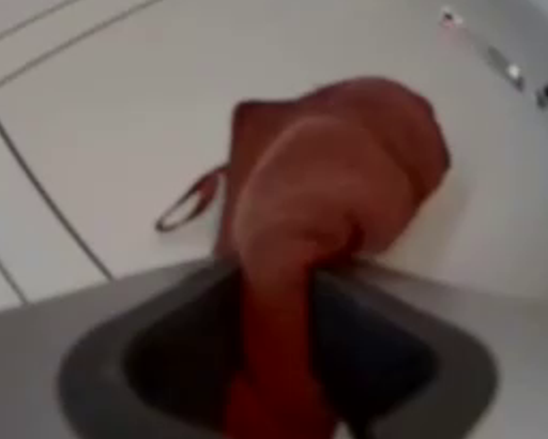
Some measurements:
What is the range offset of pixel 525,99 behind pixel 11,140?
12.6 centimetres.
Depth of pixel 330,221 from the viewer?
10.4 centimetres.
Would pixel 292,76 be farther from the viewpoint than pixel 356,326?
Yes.
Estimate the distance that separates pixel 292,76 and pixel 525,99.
23.9 centimetres.
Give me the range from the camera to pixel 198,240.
13.7 centimetres.
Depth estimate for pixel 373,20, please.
20.6 centimetres.
